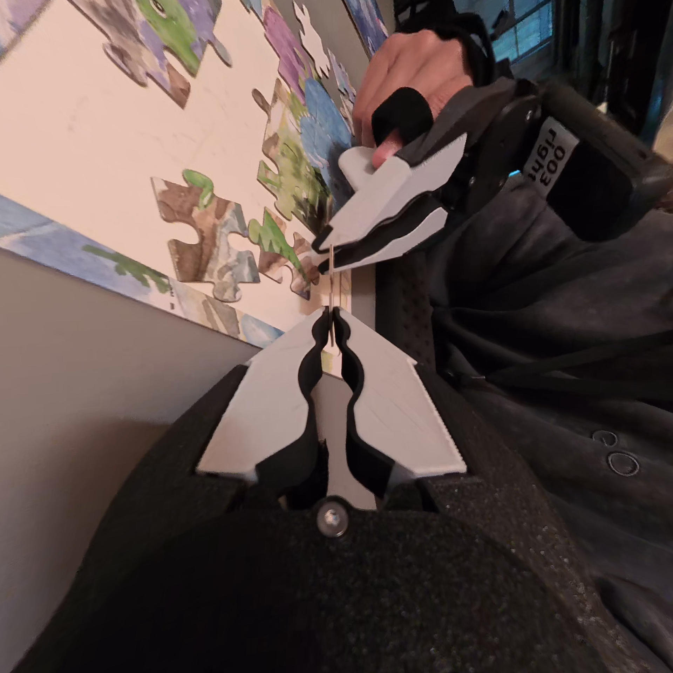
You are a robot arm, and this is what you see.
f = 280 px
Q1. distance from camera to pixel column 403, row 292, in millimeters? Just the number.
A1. 307

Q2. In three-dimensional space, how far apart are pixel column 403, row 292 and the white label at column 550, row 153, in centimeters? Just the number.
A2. 15.9

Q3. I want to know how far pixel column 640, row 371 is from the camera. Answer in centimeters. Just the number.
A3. 28.2

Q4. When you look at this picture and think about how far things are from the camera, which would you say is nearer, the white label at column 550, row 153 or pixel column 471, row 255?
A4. white label at column 550, row 153

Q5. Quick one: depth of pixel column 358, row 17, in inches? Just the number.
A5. 18.2

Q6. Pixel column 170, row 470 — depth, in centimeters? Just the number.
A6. 6.3

